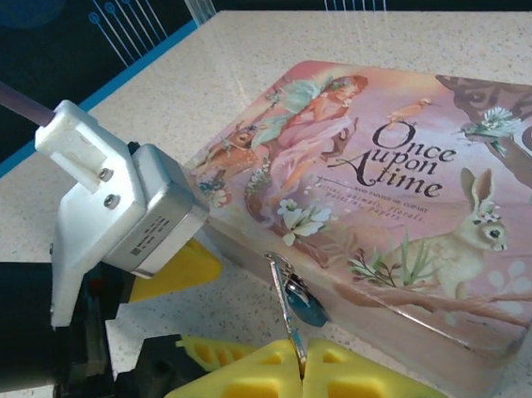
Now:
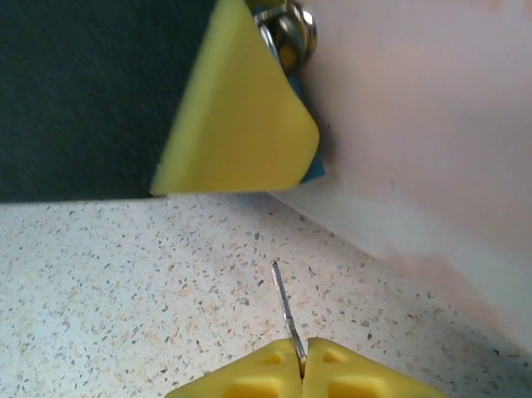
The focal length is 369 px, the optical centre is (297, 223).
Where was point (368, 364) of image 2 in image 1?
on the gripper
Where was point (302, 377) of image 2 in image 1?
on the gripper
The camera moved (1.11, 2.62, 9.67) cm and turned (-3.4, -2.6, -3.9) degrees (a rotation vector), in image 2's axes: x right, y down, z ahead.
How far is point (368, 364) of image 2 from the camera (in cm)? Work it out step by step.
Same point in image 1: it moves with the camera, so can't triangulate
Depth ≈ 7.6 cm
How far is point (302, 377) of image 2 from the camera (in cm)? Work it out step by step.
Same point in image 1: it moves with the camera, so can't triangulate
Depth ≈ 7.2 cm
